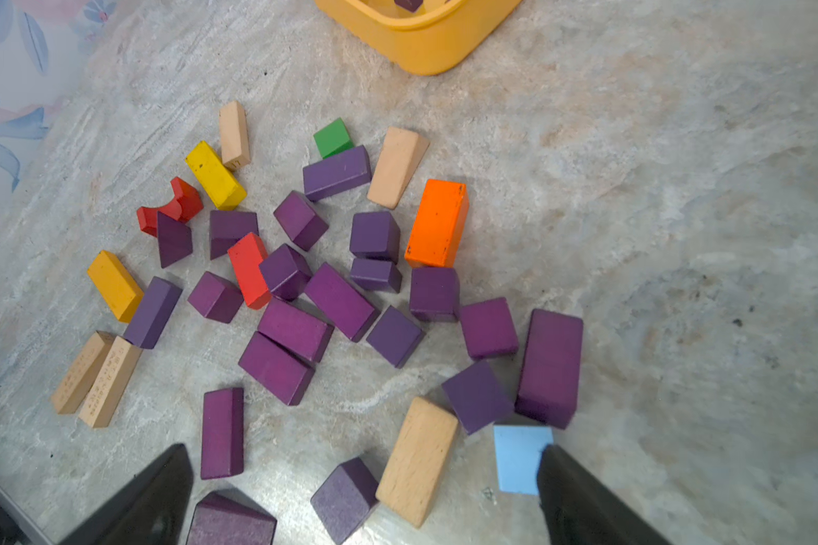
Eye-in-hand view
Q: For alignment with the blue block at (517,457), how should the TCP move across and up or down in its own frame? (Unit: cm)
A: Right 8.4 centimetres / down 9.9 centimetres.
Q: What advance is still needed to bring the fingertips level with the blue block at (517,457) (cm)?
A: 7.5 centimetres.
